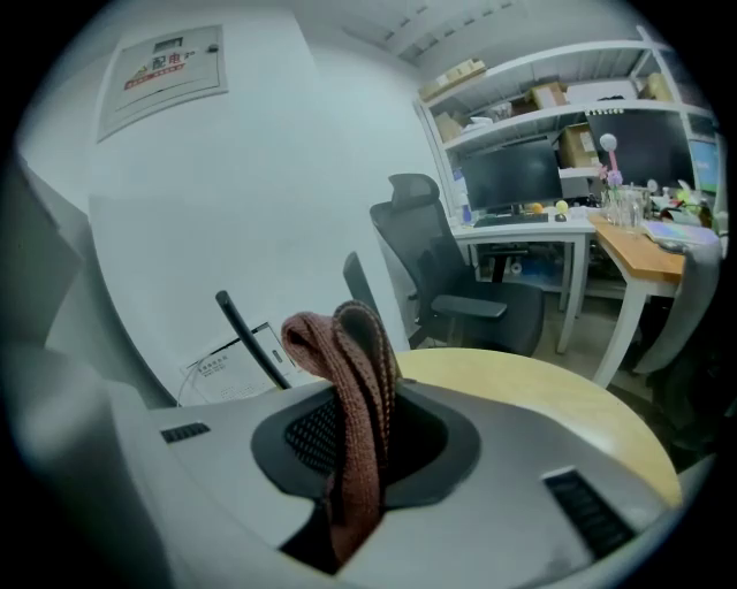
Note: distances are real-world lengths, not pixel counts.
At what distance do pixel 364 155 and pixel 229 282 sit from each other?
92.6 cm

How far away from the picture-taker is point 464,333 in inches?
21.93

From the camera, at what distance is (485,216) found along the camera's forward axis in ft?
3.302

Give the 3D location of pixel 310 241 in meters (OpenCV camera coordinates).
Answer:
(-0.189, -0.160, 0.528)

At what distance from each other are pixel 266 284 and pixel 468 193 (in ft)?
4.287

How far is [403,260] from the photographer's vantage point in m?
0.705

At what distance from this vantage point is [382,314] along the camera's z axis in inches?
29.20

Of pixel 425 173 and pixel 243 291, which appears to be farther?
pixel 425 173

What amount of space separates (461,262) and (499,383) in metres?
0.865

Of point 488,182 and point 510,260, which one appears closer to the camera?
point 488,182

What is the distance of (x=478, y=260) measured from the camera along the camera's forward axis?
1329mm

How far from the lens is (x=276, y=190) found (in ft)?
1.458

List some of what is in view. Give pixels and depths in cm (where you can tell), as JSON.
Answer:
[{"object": "cloth", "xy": [351, 390], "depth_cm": 8.0}, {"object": "worktop", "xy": [541, 398]}]

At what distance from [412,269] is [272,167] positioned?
0.637 metres

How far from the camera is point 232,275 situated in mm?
402

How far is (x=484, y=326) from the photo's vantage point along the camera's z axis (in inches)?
23.60

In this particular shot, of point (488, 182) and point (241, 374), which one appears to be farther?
point (488, 182)

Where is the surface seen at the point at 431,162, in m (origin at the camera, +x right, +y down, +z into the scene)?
(0.524, -1.084, 1.222)
